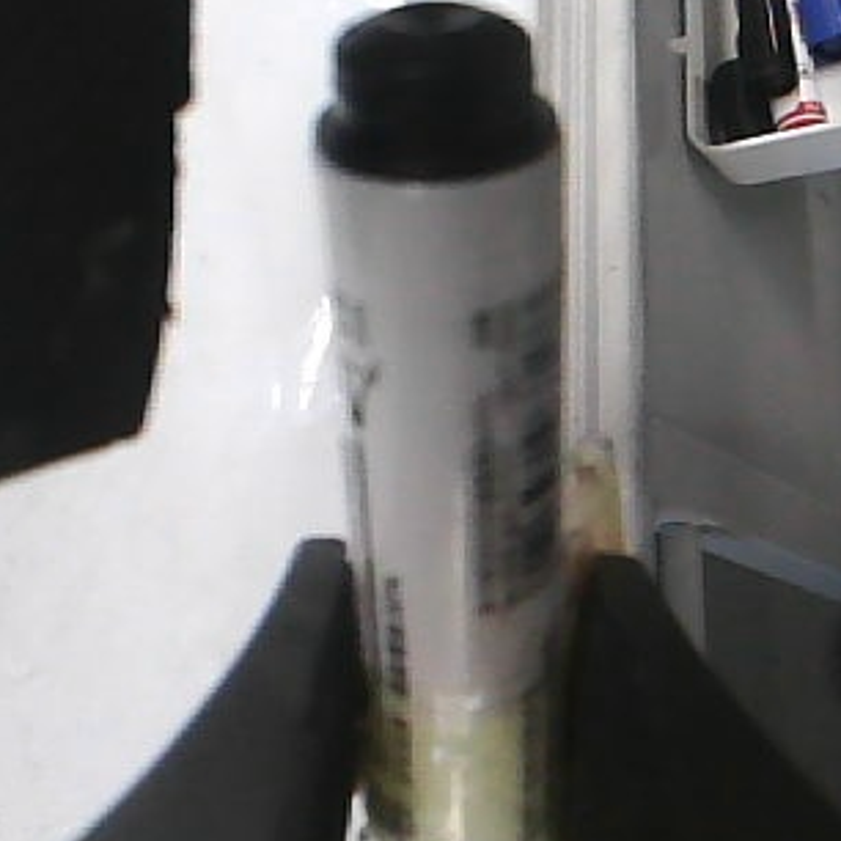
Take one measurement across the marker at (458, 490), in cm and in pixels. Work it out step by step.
Real span: about 1.5 cm
Edge pixels: (348, 493), (563, 489)
Span in the image = sqrt((563 - 348)^2 + (493 - 489)^2) = 215 px
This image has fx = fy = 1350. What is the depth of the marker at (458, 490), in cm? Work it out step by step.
Distance = focal length * real span / span in the image = 1350 * 1.5 / 215 = 9.4 cm
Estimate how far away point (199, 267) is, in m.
0.222
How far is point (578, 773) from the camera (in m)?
0.100
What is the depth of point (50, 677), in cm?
19.6
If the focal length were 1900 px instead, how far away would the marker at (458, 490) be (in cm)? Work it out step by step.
Distance = focal length * real span / span in the image = 1900 * 1.5 / 215 = 13.3 cm
